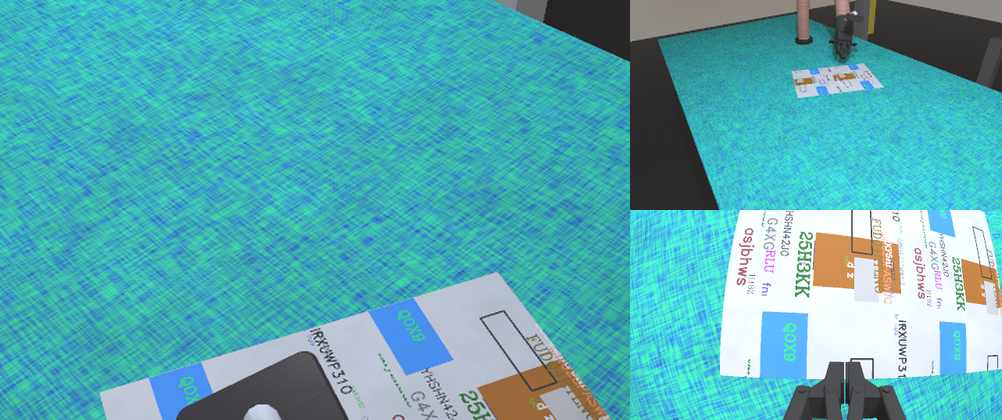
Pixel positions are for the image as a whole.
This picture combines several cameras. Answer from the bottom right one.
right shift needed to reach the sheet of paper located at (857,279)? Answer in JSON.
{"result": true}
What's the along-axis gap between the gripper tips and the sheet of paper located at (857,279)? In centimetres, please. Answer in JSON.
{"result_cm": 7.8}
